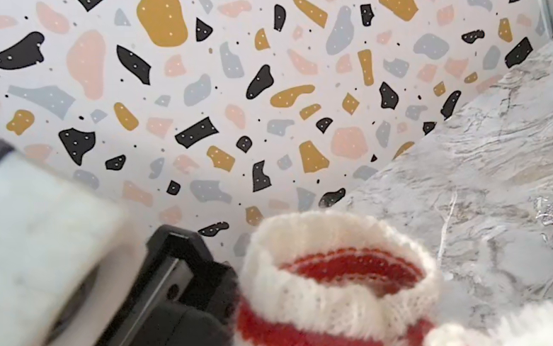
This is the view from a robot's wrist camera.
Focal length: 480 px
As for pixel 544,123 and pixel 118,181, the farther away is pixel 118,181.
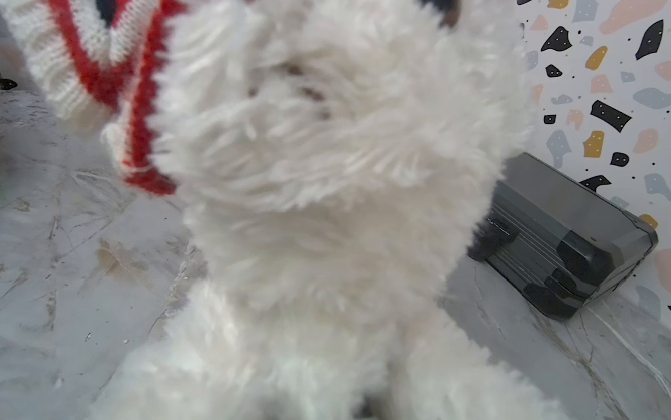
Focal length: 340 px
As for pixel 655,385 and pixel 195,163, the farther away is pixel 655,385.
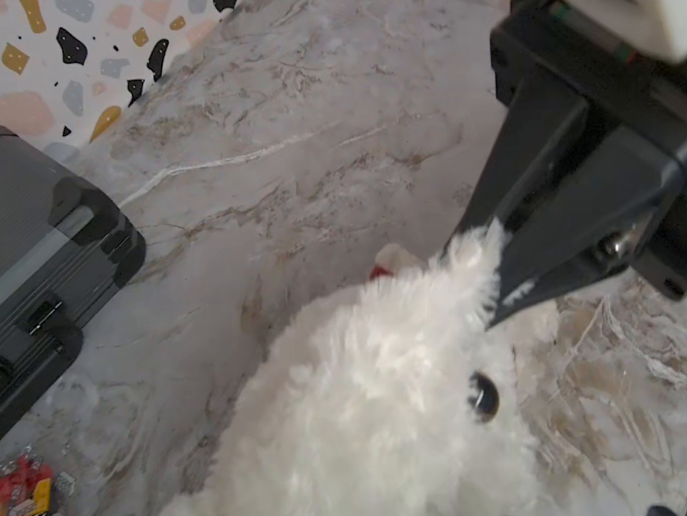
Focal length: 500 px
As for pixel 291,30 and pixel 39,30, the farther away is pixel 291,30.
